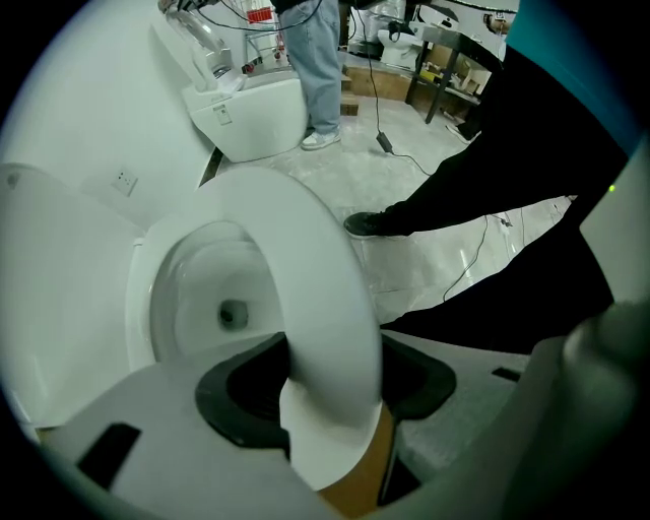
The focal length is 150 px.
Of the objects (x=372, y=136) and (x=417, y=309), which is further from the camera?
(x=372, y=136)

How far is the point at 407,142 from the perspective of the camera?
822mm

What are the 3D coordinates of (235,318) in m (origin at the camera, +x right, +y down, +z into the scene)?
(-0.278, 0.183, 0.420)

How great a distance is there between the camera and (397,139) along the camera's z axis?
0.83 metres

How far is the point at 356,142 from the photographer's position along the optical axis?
809 millimetres

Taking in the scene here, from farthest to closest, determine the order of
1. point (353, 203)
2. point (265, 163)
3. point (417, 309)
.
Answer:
point (265, 163) > point (353, 203) > point (417, 309)

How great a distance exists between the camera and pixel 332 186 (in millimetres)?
712

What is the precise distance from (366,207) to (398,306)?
1.493ft

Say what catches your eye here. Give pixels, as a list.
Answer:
- seat ring (316, 265)

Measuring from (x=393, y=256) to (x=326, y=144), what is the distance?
0.74 m

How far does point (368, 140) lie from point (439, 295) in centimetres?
97.7

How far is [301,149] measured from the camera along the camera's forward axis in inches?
31.32

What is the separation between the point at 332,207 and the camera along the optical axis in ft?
2.23

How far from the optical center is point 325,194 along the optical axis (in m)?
0.70

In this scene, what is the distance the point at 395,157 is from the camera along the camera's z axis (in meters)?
0.77

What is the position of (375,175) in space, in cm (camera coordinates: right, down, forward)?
(26.9, -45.0, 73.2)

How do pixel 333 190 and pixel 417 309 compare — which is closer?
pixel 417 309

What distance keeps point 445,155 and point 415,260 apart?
0.90 metres
